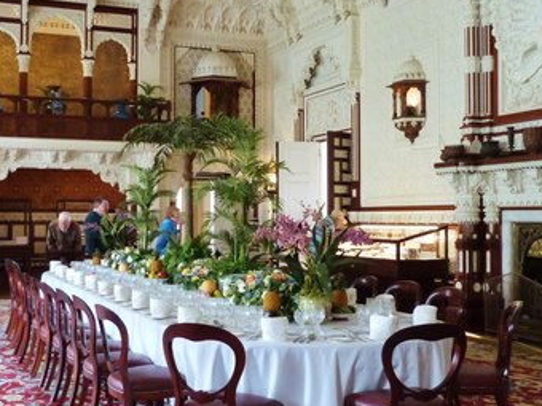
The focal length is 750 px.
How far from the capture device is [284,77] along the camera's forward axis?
602 inches

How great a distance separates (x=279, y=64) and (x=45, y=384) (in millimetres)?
10474

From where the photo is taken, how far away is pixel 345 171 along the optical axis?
1283cm

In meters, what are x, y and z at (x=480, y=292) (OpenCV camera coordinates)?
(2.59, 1.10, 9.53)

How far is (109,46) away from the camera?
16.8m

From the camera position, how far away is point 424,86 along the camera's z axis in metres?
10.9

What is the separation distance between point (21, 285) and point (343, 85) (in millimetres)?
7300

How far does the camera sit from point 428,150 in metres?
10.9

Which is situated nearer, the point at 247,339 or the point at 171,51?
the point at 247,339

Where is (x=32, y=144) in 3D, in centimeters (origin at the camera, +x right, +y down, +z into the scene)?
(-434, -107, 1349)

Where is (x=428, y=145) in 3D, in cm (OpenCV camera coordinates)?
(223, -82, 1087)

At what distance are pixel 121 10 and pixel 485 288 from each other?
9.08 meters

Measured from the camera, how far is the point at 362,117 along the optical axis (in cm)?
1243

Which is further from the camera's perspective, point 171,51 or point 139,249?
point 171,51

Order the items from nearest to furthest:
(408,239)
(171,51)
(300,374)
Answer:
(300,374) < (408,239) < (171,51)

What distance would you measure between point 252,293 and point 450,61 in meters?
6.49

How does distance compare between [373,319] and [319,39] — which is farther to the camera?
[319,39]

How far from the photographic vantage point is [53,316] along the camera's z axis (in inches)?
232

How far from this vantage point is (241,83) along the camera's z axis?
15.4 metres

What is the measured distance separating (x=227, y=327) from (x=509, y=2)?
6.35 metres

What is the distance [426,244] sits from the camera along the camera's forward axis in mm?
10601

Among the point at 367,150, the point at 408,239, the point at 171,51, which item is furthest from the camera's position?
the point at 171,51

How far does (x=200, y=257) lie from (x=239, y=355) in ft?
11.8
